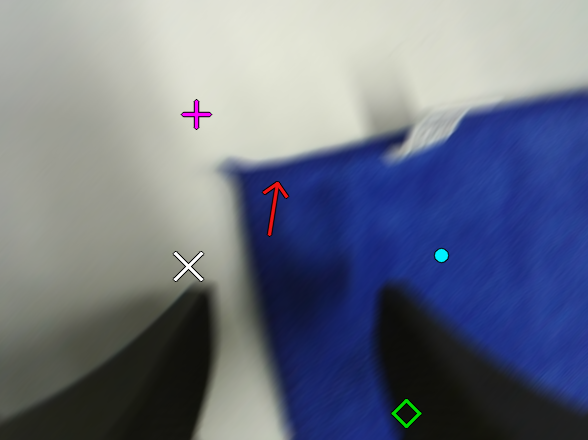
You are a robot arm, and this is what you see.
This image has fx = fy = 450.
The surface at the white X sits twelve centimetres from the camera.
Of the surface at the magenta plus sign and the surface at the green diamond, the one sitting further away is the surface at the magenta plus sign.
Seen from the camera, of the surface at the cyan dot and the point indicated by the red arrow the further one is the surface at the cyan dot.
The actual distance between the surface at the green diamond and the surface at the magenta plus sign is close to nine centimetres.
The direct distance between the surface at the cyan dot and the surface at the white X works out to nine centimetres.
